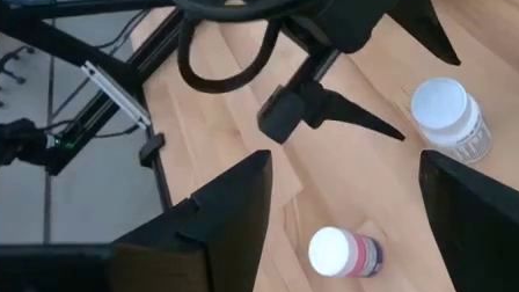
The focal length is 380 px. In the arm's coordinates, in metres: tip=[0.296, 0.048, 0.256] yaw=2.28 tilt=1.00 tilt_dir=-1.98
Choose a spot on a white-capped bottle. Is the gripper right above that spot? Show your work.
White-capped bottle: at (446, 116)
Spot straight below the gripper: (512, 254)
Gap right in the image: about -0.011 m
Gap up in the image: about 0.089 m
Image right, in the arm's axes = (cos(yaw), sin(yaw)) = (cos(2.28), sin(2.28)) = (-0.651, 0.759)
Image up, in the arm's axes = (-sin(yaw), cos(yaw)) = (-0.759, -0.651)
Move = gap right * image right + gap up * image up = -0.011 * (-0.651, 0.759) + 0.089 * (-0.759, -0.651) = (-0.060, -0.066) m
Goal = tip + move = (0.296, 0.048) + (-0.060, -0.066) = (0.236, -0.018) m
Distance to move = sqrt((-0.060)^2 + (-0.066)^2) = 0.089 m
Lined up (within 0.02 m)? 0.089 >= 0.02, so no
